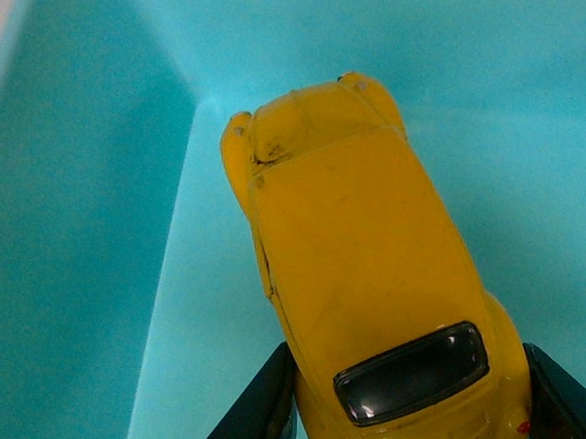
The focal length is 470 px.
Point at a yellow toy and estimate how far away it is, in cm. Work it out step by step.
Location: (412, 381)
Edge pixels: (285, 337), (473, 263)
Size in the image = sqrt((473 - 285)^2 + (337 - 263)^2) = 202 px
Real size: about 3.4 cm
Depth = focal length * real size / size in the image = 470 * 3.4 / 202 = 7.9 cm
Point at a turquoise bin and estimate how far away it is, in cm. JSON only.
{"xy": [565, 89], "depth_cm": 20.5}
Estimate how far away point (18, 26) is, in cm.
12.3
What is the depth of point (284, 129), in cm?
9.6
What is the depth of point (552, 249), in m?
0.214
